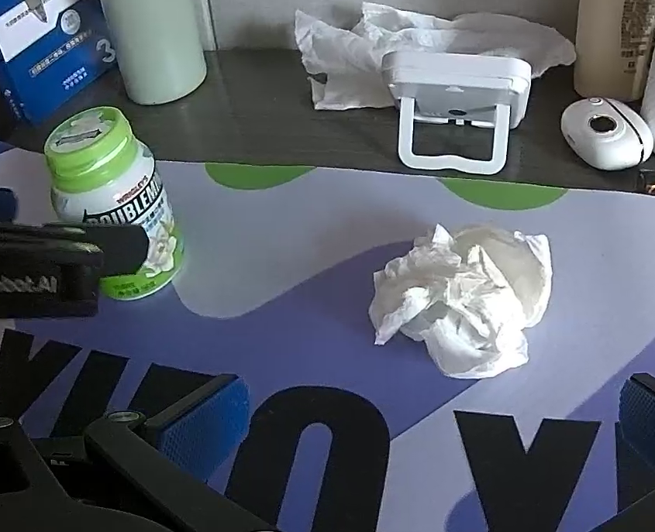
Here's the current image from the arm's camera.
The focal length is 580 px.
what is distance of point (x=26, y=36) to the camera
359 millimetres.

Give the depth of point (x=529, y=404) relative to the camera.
191 millimetres.

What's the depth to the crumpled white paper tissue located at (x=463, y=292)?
194 millimetres.

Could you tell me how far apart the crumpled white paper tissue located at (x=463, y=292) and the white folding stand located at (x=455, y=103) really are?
127 millimetres.

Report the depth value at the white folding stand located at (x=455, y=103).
280 millimetres.

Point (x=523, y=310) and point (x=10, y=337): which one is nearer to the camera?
Point (x=523, y=310).

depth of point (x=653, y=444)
106 millimetres.

